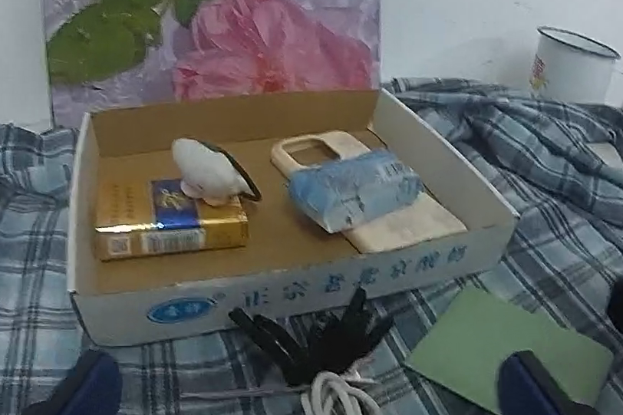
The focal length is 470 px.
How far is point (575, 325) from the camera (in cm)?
23.8
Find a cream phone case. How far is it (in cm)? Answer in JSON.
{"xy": [423, 222], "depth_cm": 29.0}
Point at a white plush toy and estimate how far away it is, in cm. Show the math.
Position in the image: (214, 177)
Endpoints: (203, 200), (224, 153)
Size in pixels = √((224 - 203)² + (200 - 153)²) = 51 px
Real size ≈ 2.8 cm
Depth = focal length · real size / size in pixels = 470 · 2.8 / 51 = 25.8 cm
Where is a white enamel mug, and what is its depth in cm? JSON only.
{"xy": [571, 70], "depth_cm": 44.3}
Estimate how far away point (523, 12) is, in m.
0.52
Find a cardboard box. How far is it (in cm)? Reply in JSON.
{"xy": [320, 271], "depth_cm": 21.5}
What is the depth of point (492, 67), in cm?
55.9
